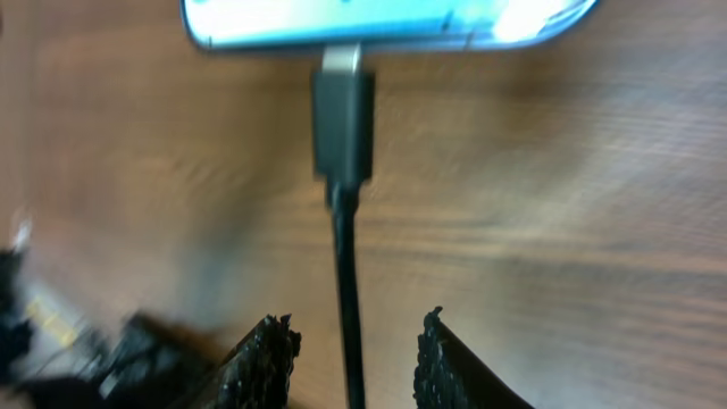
From fingertips to the phone at (231,24), what's the distance? (Unit: centimeters)
7.6

